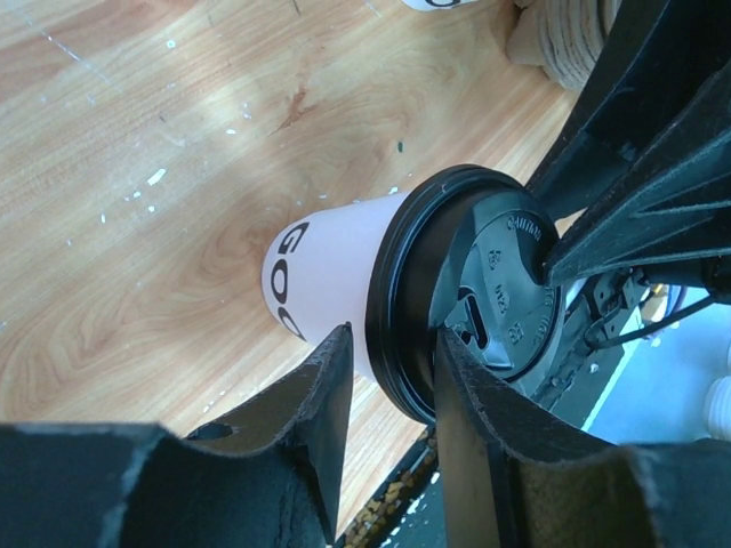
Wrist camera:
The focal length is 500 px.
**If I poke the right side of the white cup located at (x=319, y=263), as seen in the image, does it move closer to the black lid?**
no

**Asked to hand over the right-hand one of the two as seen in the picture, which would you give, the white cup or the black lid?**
the black lid

